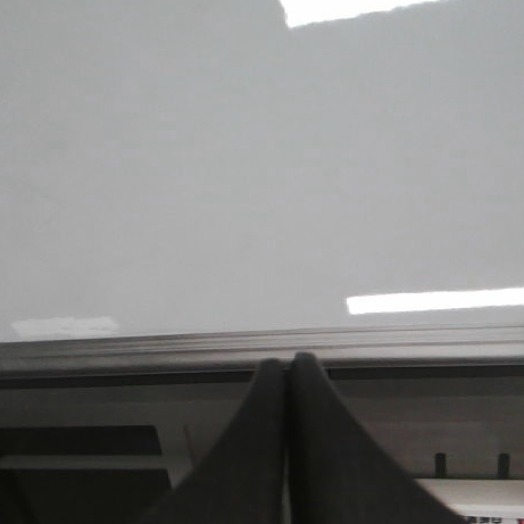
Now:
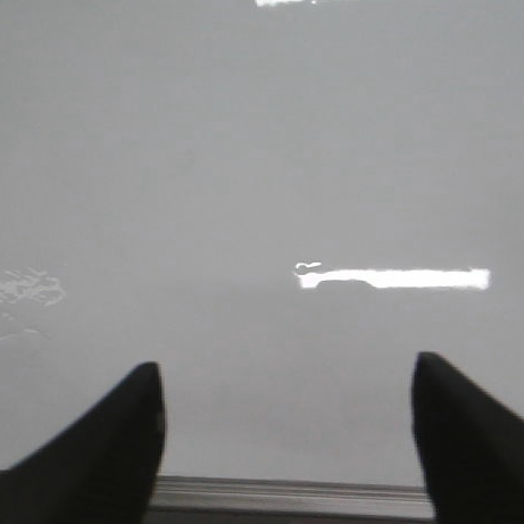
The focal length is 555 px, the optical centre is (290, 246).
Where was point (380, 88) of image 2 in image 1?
out of view
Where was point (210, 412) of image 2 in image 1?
[232, 264]
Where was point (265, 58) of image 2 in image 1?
out of view
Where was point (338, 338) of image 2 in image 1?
[366, 173]
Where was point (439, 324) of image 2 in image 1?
[478, 146]
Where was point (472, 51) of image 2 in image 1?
out of view
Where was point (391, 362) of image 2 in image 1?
[427, 192]
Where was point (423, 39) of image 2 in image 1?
out of view
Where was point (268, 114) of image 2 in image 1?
out of view
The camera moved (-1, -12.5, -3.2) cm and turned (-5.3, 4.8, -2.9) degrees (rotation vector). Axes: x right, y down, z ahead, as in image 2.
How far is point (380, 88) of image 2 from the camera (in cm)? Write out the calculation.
Match in image 1: out of view, so can't triangulate
Estimated depth ≈ 34.7 cm
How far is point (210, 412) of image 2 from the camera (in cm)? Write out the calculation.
Match in image 1: (232, 264)
Lens distortion: small
Corrected for the turn = (232, 264) rotated by (5.3, -4.8, 2.9) degrees = (185, 208)
Disparity in y = 208 - 412 = -204 px
Pixels from centre = 208 - 246 = -38 px
Depth = (focal length · move down - pixels from centre · move ahead) / disparity = (555 · (-12.5) - (-38) · (-3.2)) / (-204) = (-6937.5 - 121.6) / (-204) = -7059.1 / (-204) = 34.6 cm
